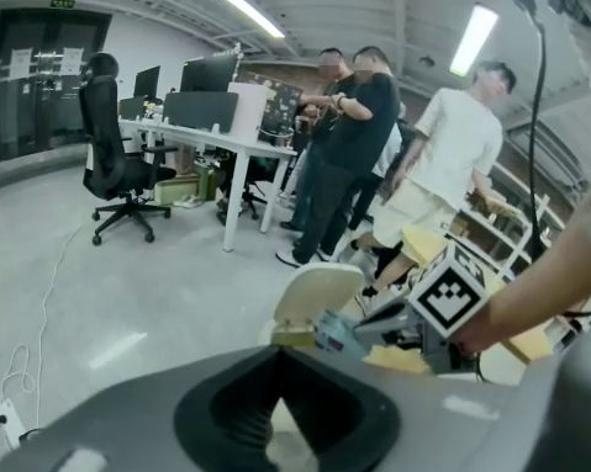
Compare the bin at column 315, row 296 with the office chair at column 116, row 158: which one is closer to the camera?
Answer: bin
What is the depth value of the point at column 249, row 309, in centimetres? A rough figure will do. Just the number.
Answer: 93
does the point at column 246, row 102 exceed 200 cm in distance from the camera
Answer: no
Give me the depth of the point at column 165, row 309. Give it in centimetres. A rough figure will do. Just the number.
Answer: 73
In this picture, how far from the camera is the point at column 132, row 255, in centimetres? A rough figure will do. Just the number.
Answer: 92
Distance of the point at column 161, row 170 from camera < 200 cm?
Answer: yes
